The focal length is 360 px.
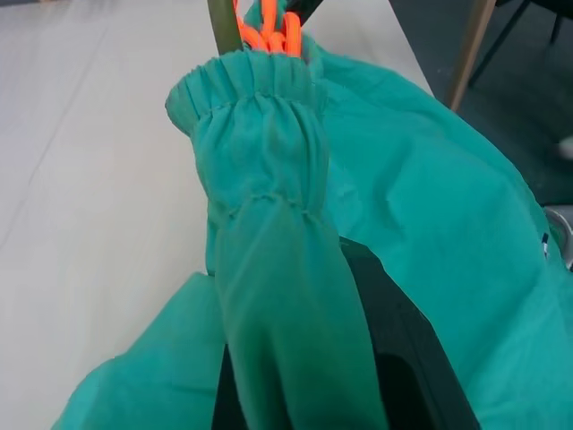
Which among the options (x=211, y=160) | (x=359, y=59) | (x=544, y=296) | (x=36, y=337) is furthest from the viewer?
(x=359, y=59)

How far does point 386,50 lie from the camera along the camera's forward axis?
373 millimetres

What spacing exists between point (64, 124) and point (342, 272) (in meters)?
0.41

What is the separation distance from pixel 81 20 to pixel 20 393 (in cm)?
52.9

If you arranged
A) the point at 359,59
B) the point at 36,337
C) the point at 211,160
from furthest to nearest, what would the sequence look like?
the point at 359,59, the point at 36,337, the point at 211,160

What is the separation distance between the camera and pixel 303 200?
0.07 metres

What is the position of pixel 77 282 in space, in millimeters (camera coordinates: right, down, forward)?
(-150, 48, 251)

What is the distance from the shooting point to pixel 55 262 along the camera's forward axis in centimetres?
26.3

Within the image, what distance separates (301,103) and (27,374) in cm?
24.6

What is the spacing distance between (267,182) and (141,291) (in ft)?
0.67

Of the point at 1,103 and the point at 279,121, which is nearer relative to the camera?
the point at 279,121

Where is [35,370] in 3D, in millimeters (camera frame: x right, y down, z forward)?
(-156, 96, 217)

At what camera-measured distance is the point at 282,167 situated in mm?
72

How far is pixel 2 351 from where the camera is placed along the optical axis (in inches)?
8.91

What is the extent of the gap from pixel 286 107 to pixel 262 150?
0.01 meters

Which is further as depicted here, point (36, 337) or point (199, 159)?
point (36, 337)

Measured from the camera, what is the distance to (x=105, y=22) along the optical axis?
505 mm

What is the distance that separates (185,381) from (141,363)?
3.0 centimetres

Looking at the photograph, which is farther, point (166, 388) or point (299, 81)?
point (166, 388)

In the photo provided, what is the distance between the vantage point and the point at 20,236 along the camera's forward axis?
0.926 feet

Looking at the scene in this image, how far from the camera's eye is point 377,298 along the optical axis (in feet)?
0.21

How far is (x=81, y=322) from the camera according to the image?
0.762ft

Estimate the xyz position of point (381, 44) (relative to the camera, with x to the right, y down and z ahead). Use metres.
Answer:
(0.105, -0.188, 0.381)
